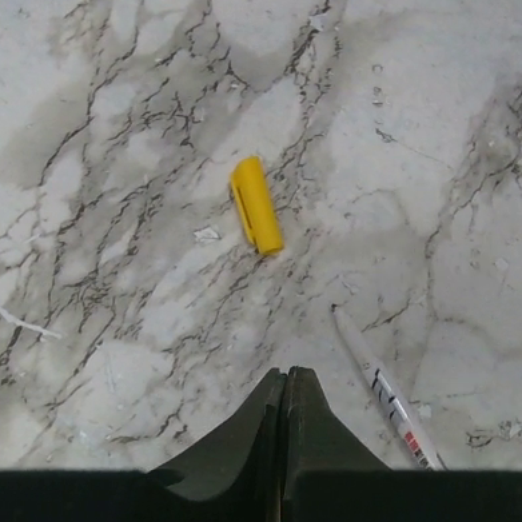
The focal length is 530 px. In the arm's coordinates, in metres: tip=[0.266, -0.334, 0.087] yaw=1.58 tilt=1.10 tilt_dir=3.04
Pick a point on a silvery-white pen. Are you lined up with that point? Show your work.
Silvery-white pen: at (395, 407)
Where the gripper would land, going straight down: (256, 395)
Error right in the picture: about 0.059 m
Error up in the picture: about -0.006 m
Picture right, in the arm's axes = (cos(yaw), sin(yaw)) = (cos(1.58), sin(1.58)) = (-0.009, 1.000)
Picture up, in the arm's axes = (-sin(yaw), cos(yaw)) = (-1.000, -0.009)
Move = error right * picture right + error up * picture up = 0.059 * (-0.009, 1.000) + (-0.006) * (-1.000, -0.009) = (0.005, 0.059) m
Goal = tip + move = (0.266, -0.334) + (0.005, 0.059) = (0.271, -0.275) m
Distance to move = sqrt(0.005^2 + 0.059^2) = 0.059 m
Lined up (within 0.02 m)? 0.059 >= 0.02, so no
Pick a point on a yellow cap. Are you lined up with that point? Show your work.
Yellow cap: at (250, 188)
Where the gripper would land, going straight down: (256, 395)
Error right in the picture: about -0.006 m
Error up in the picture: about 0.086 m
Picture right, in the arm's axes = (cos(yaw), sin(yaw)) = (cos(1.58), sin(1.58)) = (-0.009, 1.000)
Picture up, in the arm's axes = (-sin(yaw), cos(yaw)) = (-1.000, -0.009)
Move = error right * picture right + error up * picture up = -0.006 * (-0.009, 1.000) + 0.086 * (-1.000, -0.009) = (-0.086, -0.007) m
Goal = tip + move = (0.266, -0.334) + (-0.086, -0.007) = (0.180, -0.341) m
Distance to move = sqrt((-0.086)^2 + (-0.007)^2) = 0.086 m
Lined up (within 0.02 m)? 0.086 >= 0.02, so no
